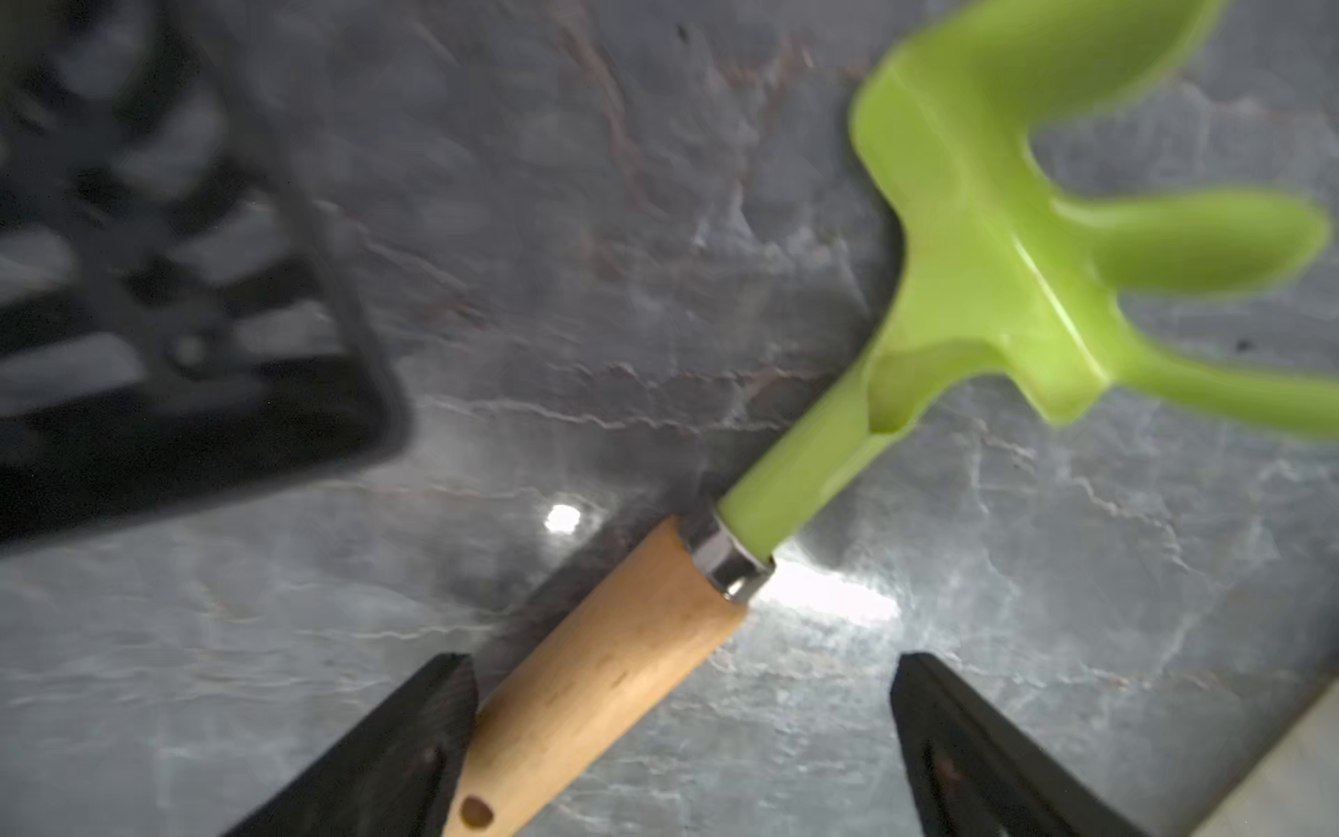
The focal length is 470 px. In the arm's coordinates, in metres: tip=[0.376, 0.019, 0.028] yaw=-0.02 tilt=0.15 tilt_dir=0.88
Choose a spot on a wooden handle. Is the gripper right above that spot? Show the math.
Wooden handle: pixel (602, 681)
Where the gripper would land: (675, 678)
Error right in the picture ≈ -0.013 m
Error up in the picture ≈ 0.010 m
Picture right, in the arm's axes = (cos(yaw), sin(yaw)) = (cos(-0.02), sin(-0.02)) = (1.000, -0.020)
Picture up, in the arm's axes = (-sin(yaw), cos(yaw)) = (0.020, 1.000)
Move = error right * picture right + error up * picture up = -0.013 * (1.000, -0.020) + 0.010 * (0.020, 1.000) = (-0.013, 0.010) m
Target = tip + move = (0.376, 0.019) + (-0.013, 0.010) = (0.363, 0.029) m
Distance to move = sqrt((-0.013)^2 + 0.010^2) = 0.016 m
Lined up (within 0.02 m)? 0.016 < 0.02, so yes
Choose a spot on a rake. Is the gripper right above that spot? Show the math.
Rake: pixel (796, 478)
Where the gripper would land: (675, 678)
Error right in the picture ≈ 0.022 m
Error up in the picture ≈ 0.041 m
Picture right, in the arm's axes = (cos(yaw), sin(yaw)) = (cos(-0.02), sin(-0.02)) = (1.000, -0.020)
Picture up, in the arm's axes = (-sin(yaw), cos(yaw)) = (0.020, 1.000)
Move = error right * picture right + error up * picture up = 0.022 * (1.000, -0.020) + 0.041 * (0.020, 1.000) = (0.023, 0.041) m
Target = tip + move = (0.376, 0.019) + (0.023, 0.041) = (0.399, 0.060) m
Distance to move = sqrt(0.023^2 + 0.041^2) = 0.047 m
Lined up (within 0.02 m)? 0.047 >= 0.02, so no
